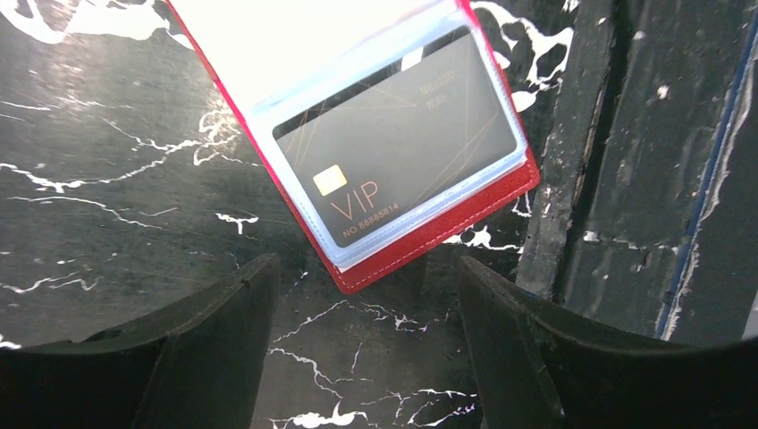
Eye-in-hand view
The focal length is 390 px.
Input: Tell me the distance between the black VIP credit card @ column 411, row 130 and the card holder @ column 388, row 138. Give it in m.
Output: 0.010
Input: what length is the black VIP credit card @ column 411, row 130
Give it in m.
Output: 0.085
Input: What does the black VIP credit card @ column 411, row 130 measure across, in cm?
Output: 5.3
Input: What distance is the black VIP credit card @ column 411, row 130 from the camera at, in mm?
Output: 152
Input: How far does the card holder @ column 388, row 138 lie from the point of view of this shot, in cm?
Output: 15.1
